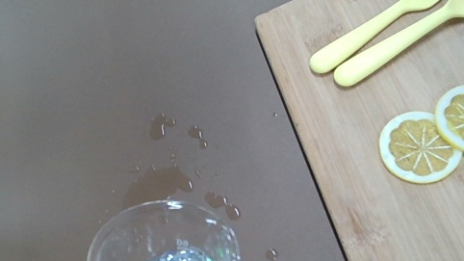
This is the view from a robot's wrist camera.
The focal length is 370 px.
breadth of the lemon slice at (417,154): 4.7 centimeters.
depth of the lemon slice at (417,154): 28.8 centimeters.
the wooden cutting board at (423,245) distance from lens: 27.3 centimeters.
